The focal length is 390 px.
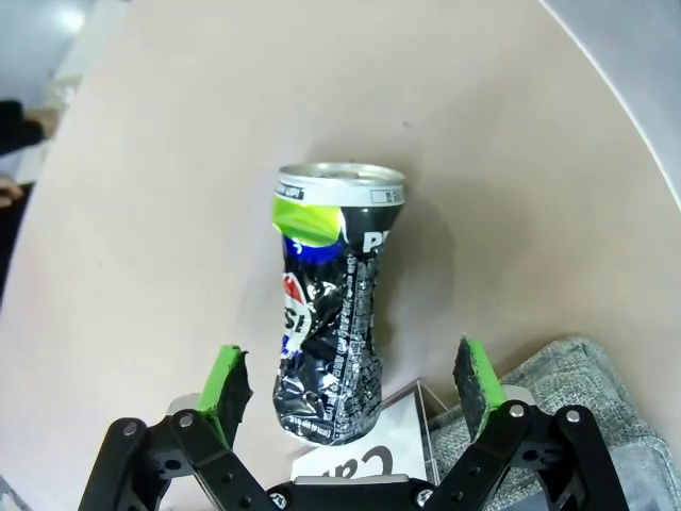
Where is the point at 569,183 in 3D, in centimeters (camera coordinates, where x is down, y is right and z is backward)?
(-3.9, 11.3, -16.6)

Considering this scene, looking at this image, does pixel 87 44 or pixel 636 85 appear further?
pixel 87 44

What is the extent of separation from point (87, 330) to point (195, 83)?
0.225 meters

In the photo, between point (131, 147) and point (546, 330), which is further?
point (131, 147)

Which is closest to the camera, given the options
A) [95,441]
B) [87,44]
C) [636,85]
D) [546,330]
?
[636,85]

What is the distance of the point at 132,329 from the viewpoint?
0.865 feet

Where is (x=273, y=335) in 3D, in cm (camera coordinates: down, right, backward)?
(4.5, -4.1, -23.2)

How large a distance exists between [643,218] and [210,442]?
0.217 metres

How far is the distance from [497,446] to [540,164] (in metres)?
0.139

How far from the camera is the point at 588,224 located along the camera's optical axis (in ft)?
0.555

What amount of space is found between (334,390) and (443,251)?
3.42 inches

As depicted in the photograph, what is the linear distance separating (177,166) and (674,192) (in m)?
0.285

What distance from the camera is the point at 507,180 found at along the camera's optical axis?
0.572 ft

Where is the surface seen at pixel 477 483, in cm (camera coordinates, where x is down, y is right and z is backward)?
(4.8, 2.9, -7.0)

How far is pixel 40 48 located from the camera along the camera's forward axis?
1127 mm

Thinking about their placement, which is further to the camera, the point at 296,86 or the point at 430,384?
the point at 430,384

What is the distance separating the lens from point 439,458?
0.183m

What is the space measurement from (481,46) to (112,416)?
0.414m

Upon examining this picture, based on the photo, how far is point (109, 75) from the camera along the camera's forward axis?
207 mm

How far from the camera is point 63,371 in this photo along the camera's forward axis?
1.027ft

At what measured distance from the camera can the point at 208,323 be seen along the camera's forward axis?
0.242 meters

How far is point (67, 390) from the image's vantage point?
32.2cm

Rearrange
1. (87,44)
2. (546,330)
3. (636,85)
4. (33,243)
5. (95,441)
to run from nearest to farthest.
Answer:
1. (636,85)
2. (546,330)
3. (33,243)
4. (95,441)
5. (87,44)
